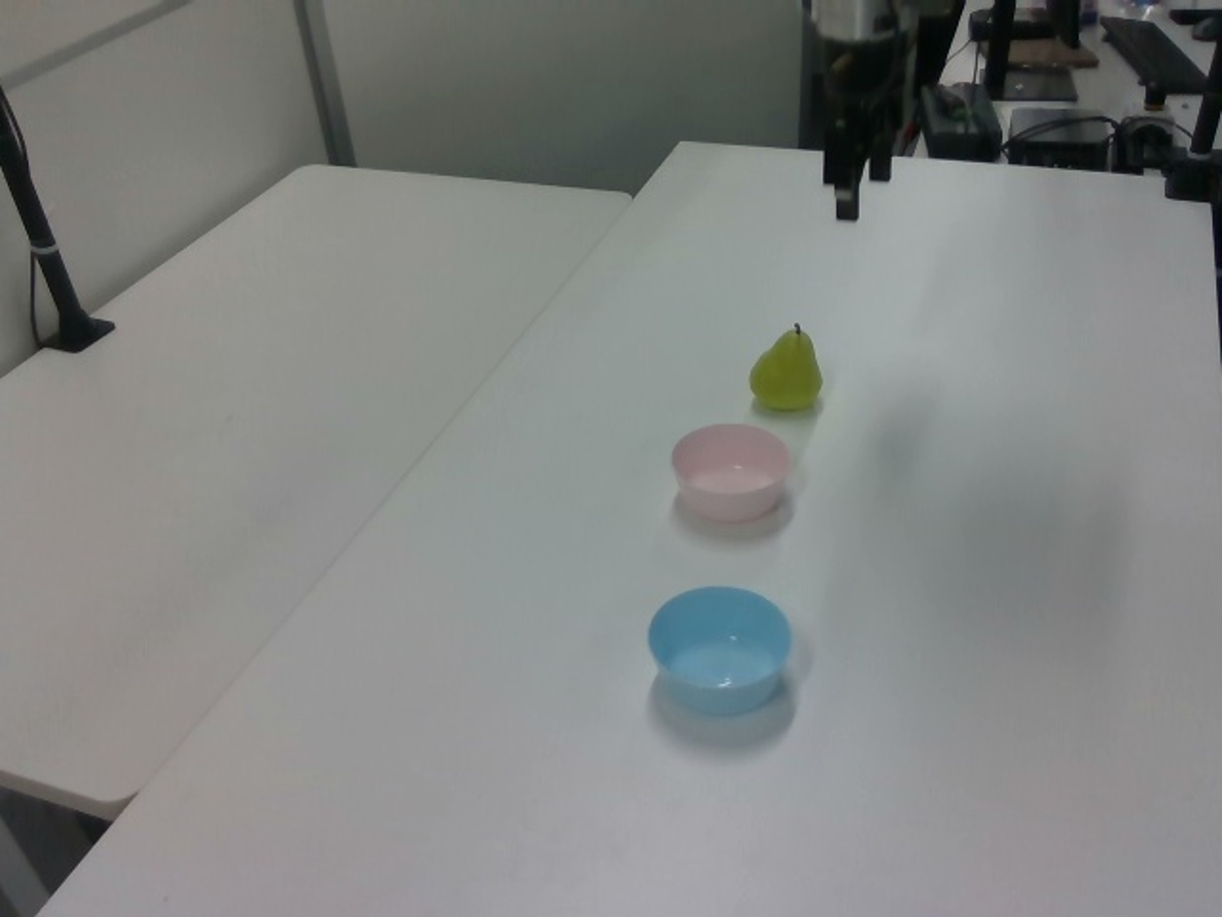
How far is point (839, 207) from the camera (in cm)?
111.7
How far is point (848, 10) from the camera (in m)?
1.016
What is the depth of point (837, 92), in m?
1.075
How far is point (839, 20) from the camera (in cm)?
102.6
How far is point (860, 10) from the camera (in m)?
1.012
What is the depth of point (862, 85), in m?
1.057
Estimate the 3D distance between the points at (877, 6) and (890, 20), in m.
0.019
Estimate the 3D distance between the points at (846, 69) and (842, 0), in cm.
6.3
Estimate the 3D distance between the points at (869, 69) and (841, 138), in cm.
6.4
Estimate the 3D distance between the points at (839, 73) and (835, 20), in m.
0.050
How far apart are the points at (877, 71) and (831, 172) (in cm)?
9.6
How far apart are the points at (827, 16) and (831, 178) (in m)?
0.142
